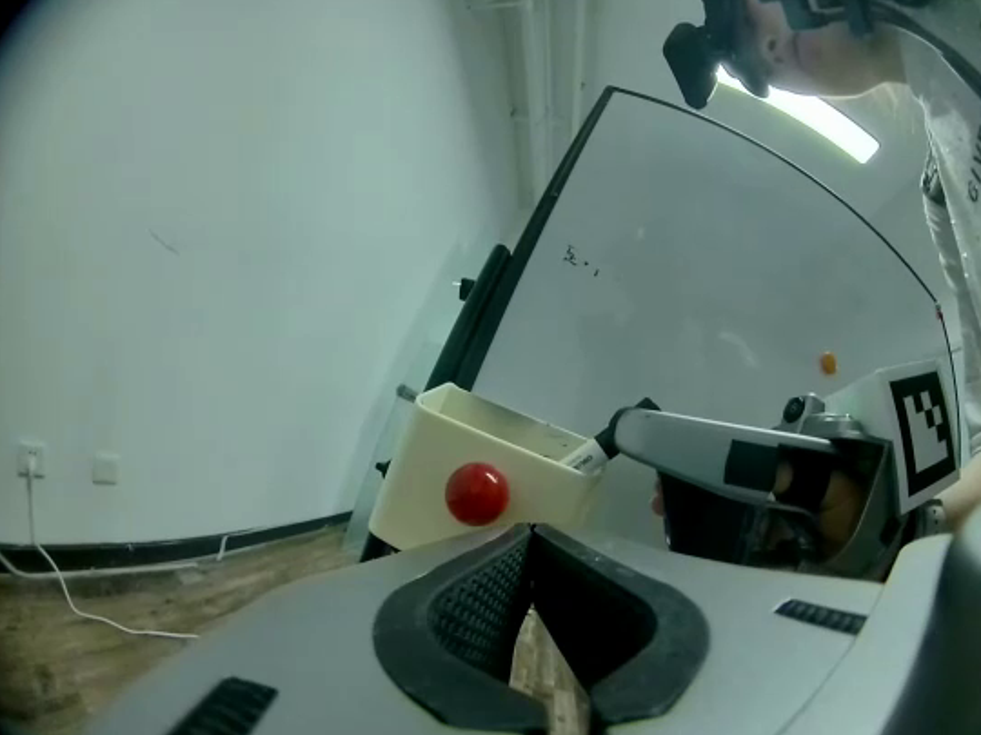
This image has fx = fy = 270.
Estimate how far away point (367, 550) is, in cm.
21.5
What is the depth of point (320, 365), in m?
1.188
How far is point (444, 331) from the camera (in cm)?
207.5
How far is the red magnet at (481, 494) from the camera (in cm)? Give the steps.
Physical size ≈ 3.0 cm
Edges: (445, 494), (509, 494)
Size in the image = 509 - 445 = 64 px
Depth = focal length · physical size / size in the image = 270 · 3.0 / 64 = 12.7 cm
